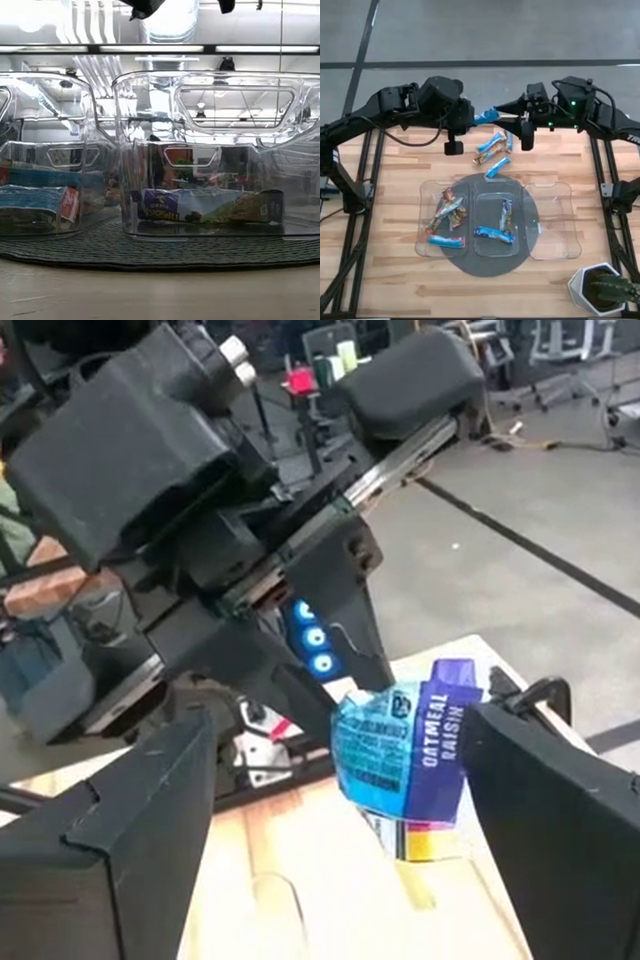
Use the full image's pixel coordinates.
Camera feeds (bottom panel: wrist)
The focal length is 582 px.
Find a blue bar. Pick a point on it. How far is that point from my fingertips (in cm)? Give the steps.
Where the fingertips would meet: at (353, 732), depth ≈ 10.9 cm
Blue bar: at (408, 747), depth ≈ 11.8 cm
Forward = object depth - fingertip depth = 11.8 - 10.9 = 0.9 cm
Right of the fingertips ≈ 1.2 cm
Down from the fingertips ≈ 0.5 cm
Total distance = √(forward² + right² + down²) = √(0.9² + 1.2² + 0.5²) = 1.6 cm
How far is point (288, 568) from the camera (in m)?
0.18
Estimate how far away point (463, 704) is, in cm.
11.7
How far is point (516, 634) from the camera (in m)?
2.34
